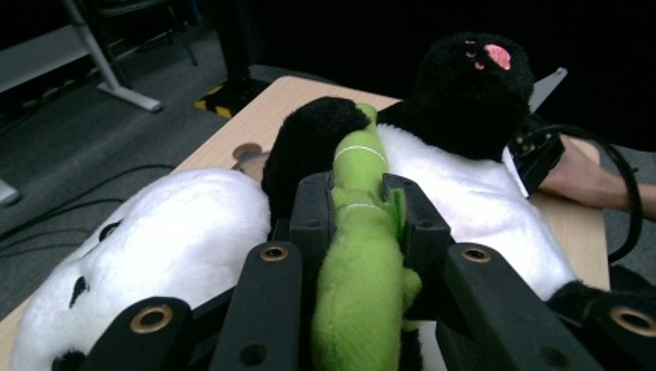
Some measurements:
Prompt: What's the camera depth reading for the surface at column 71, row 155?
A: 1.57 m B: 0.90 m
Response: A

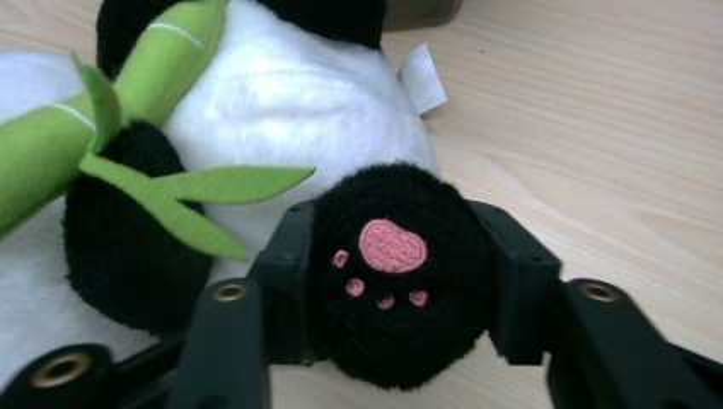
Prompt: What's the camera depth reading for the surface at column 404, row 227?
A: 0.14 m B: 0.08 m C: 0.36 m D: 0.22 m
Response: B

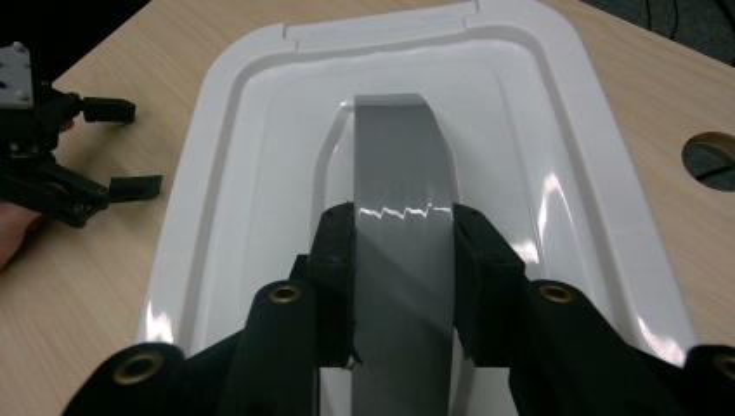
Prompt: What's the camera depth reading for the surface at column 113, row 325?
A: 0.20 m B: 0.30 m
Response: B

